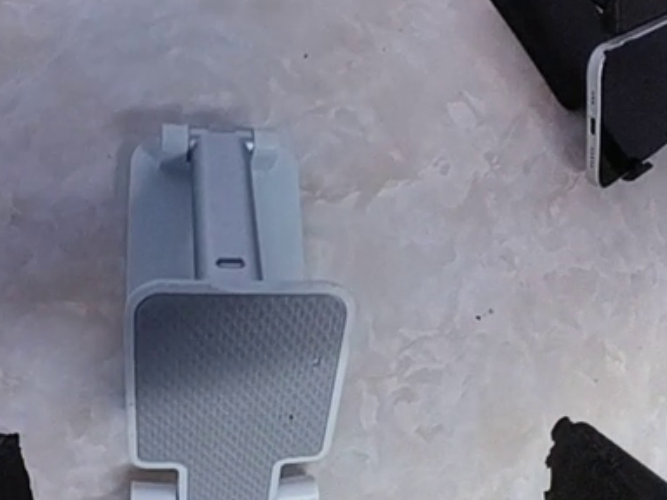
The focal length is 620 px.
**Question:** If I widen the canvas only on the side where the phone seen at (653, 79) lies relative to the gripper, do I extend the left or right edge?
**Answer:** right

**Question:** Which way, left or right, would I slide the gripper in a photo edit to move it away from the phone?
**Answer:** left

